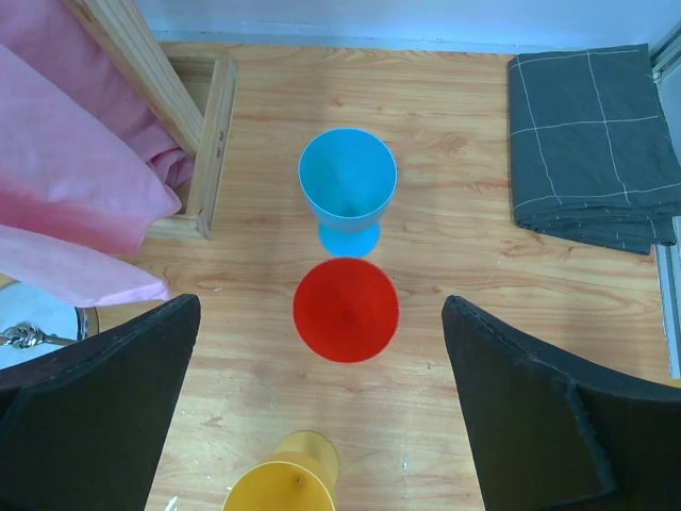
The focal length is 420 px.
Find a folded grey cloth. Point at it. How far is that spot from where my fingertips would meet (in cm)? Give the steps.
Where the fingertips would meet: at (319, 307), depth ~ 14.9 cm
Folded grey cloth: at (591, 144), depth ~ 50.3 cm
Forward = object depth - fingertip depth = 50.3 - 14.9 = 35.4 cm
Right of the fingertips ~ 31.8 cm
Down from the fingertips ~ -15.3 cm
Distance = sqrt(forward**2 + right**2 + down**2) = sqrt(35.4**2 + 31.8**2 + (-15.3)**2) = 50.0 cm
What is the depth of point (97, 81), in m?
0.340
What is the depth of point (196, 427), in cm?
45.9
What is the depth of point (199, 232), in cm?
47.7
